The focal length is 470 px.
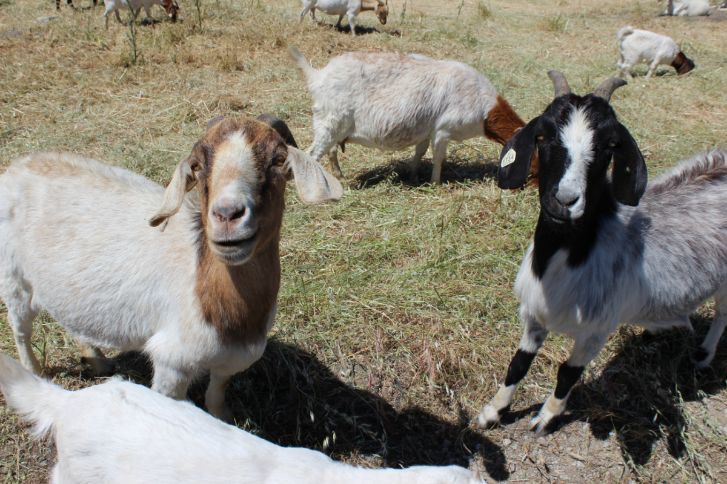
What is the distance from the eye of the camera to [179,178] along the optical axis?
2.16 metres

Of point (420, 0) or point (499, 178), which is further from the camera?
point (420, 0)

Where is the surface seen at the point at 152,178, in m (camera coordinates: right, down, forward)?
(-2.38, -0.72, 5.32)

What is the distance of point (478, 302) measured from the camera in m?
3.79

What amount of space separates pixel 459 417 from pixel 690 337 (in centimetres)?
194

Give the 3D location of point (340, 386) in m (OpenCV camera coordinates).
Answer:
(-0.16, 0.98, 3.19)

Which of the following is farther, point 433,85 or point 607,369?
point 433,85

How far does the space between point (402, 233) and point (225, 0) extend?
10651mm

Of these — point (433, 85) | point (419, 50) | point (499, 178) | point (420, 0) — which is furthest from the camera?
point (420, 0)

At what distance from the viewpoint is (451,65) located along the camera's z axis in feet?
19.3

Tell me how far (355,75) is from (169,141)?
8.42ft

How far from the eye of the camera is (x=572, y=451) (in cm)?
290

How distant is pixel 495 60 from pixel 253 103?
16.9ft

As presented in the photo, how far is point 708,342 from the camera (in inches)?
134

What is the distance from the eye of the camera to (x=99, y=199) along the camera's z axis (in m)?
2.70

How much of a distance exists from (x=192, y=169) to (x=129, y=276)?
73cm

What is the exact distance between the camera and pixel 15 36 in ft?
29.4

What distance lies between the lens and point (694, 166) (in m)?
3.27

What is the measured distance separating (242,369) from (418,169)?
4.32 metres

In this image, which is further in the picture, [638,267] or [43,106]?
[43,106]

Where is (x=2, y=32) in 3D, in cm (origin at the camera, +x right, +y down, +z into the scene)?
(-706, -410, 919)

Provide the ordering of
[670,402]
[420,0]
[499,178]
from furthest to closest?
[420,0]
[670,402]
[499,178]

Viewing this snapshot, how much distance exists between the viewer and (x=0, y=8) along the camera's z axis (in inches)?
457
